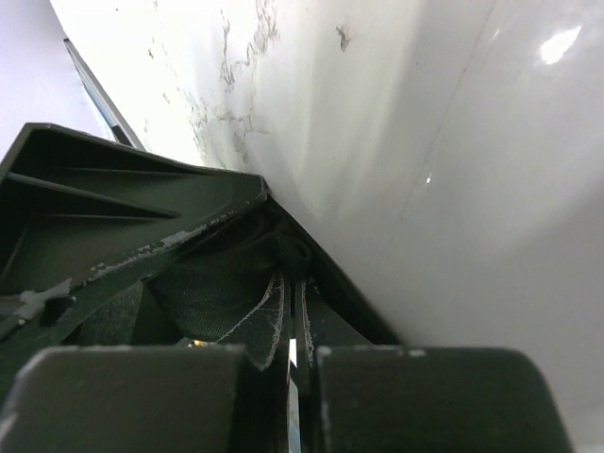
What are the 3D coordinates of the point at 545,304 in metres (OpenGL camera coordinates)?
(0.043, -0.013, -0.064)

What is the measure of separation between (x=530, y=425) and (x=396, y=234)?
0.205ft

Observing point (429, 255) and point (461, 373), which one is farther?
point (429, 255)

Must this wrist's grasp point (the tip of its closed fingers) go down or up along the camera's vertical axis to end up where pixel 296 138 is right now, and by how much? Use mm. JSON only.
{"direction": "up", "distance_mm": 47}

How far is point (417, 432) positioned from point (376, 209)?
0.067 m

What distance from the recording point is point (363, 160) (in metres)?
0.088

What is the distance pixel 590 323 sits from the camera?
5.9 cm

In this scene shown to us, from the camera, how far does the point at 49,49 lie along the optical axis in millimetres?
560

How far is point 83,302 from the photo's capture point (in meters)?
0.101

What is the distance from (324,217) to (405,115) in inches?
2.10

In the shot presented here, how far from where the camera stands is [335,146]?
95 millimetres

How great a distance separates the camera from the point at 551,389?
7.2 cm

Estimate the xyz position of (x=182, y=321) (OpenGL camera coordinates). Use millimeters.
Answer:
(-48, -39, -151)

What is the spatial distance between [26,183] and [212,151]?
3.53 inches

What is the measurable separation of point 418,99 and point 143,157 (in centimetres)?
10.1

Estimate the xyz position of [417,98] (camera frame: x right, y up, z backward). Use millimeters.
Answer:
(21, 23, -66)

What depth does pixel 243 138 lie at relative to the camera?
0.475 ft

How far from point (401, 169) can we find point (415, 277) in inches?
1.17

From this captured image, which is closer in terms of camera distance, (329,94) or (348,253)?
(329,94)

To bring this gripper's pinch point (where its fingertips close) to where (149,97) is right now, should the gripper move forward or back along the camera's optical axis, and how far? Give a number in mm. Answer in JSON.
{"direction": "forward", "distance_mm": 102}

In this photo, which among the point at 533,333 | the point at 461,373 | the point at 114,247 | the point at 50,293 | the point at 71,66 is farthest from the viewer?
the point at 71,66

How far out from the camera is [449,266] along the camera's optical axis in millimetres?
80

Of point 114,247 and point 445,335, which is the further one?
point 114,247

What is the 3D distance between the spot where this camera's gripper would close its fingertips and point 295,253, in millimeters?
22

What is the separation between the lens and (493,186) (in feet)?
0.202

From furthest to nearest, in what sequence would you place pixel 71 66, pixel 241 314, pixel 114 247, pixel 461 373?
pixel 71 66, pixel 241 314, pixel 114 247, pixel 461 373

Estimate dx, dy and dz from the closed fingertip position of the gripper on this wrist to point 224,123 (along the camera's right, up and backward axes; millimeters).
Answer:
(-30, 64, -5)
